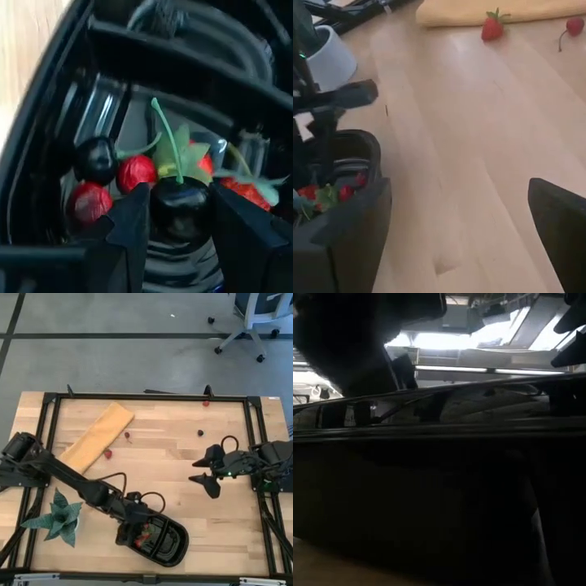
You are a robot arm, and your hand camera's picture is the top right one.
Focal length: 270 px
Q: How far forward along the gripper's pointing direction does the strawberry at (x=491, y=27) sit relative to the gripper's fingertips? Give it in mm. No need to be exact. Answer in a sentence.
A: In the gripper's forward direction, the gap from the tips to the strawberry at (x=491, y=27) measures 357mm.
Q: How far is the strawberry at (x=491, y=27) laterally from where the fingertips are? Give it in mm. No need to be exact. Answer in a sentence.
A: Lining my fingers up with the strawberry at (x=491, y=27) takes a sideways move of 69mm right.
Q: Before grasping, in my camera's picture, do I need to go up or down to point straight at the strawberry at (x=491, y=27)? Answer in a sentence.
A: In the wrist camera frame, the gripper points at the strawberry at (x=491, y=27) by going up.
